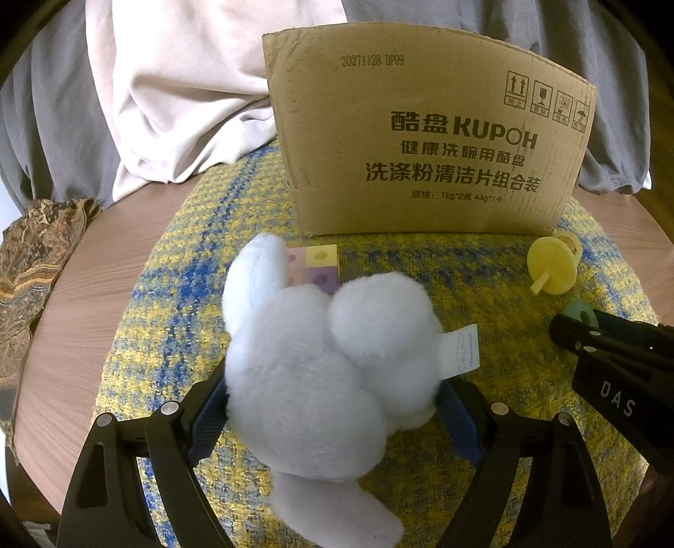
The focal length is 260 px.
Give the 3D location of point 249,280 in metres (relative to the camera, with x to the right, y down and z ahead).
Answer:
(-0.037, -0.002, 0.108)

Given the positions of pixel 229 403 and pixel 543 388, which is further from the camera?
pixel 543 388

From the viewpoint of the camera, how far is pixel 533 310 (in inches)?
5.39

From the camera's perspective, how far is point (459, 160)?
139mm

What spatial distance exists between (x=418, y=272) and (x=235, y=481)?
0.166 metres

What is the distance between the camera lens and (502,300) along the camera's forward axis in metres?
0.146

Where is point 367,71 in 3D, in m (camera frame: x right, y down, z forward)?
(0.017, -0.113, 0.102)

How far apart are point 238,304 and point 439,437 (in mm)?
112

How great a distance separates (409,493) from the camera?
0.283ft

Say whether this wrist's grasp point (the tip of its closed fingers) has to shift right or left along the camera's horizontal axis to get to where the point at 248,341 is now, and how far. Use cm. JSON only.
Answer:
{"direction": "left", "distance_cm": 2.9}

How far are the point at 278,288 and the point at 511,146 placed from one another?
0.553 ft

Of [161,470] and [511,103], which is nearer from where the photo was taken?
[161,470]

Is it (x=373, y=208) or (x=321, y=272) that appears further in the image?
(x=373, y=208)

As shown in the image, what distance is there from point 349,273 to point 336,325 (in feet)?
0.319

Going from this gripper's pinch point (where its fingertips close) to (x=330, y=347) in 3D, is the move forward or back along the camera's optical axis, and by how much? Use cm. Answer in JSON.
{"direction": "back", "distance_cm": 5.1}

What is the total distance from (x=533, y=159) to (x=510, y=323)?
0.116 metres

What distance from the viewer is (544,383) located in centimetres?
10.6

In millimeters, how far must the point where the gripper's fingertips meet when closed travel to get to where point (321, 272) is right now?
49

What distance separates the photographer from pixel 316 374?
2.97 inches

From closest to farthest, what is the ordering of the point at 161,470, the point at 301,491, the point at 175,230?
the point at 161,470 < the point at 301,491 < the point at 175,230

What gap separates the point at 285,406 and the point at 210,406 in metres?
0.028

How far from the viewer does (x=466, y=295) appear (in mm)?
152

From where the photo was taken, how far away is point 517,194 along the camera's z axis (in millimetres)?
151

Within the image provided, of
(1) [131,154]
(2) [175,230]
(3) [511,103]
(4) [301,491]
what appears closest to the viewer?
(4) [301,491]

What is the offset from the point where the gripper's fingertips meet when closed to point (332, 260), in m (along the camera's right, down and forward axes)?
(-0.001, -0.050, 0.027)

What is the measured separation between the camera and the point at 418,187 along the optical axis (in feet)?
0.520

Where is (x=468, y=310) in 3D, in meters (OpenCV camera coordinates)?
(0.082, 0.015, 0.145)
